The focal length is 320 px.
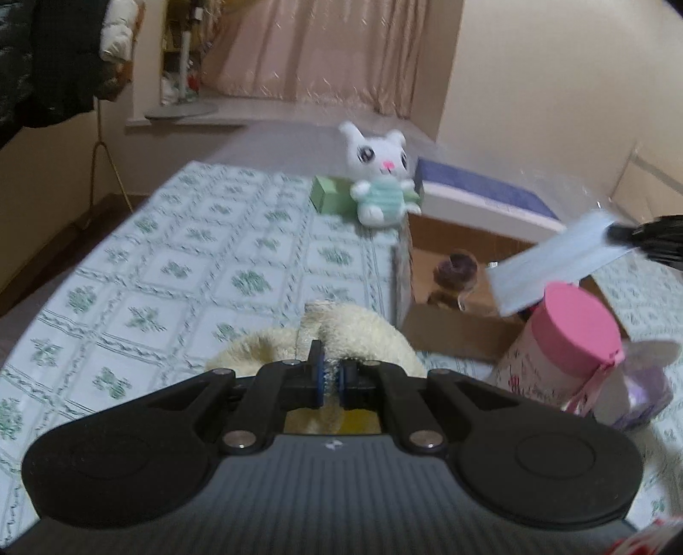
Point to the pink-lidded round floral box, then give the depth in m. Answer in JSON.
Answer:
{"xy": [563, 342], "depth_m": 0.186}

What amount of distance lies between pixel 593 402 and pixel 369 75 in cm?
207.4

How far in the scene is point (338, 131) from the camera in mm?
1124

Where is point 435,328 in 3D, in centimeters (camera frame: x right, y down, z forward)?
(10.2, 5.8, 30.5)

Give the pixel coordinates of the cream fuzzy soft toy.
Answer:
[342, 329]

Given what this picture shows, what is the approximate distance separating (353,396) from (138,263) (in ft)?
1.23

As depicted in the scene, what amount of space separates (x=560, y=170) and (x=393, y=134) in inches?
52.66

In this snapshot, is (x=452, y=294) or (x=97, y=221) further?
(x=97, y=221)

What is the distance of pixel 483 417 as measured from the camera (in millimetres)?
62

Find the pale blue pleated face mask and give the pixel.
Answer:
[559, 261]

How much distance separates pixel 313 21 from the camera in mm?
1530

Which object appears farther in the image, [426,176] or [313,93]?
[313,93]

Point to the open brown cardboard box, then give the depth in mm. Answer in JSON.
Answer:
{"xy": [453, 329], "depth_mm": 301}

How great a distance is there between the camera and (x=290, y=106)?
64.56 inches

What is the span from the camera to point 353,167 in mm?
496

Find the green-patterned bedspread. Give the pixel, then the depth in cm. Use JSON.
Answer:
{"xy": [192, 273], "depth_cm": 36.7}

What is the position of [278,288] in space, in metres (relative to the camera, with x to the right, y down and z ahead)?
(-0.066, 0.021, 0.374)

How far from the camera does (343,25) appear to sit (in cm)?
154.8

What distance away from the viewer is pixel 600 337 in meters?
0.18

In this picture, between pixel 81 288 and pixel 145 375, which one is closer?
pixel 145 375

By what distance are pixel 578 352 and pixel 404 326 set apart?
0.567ft

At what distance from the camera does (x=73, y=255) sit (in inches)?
42.27
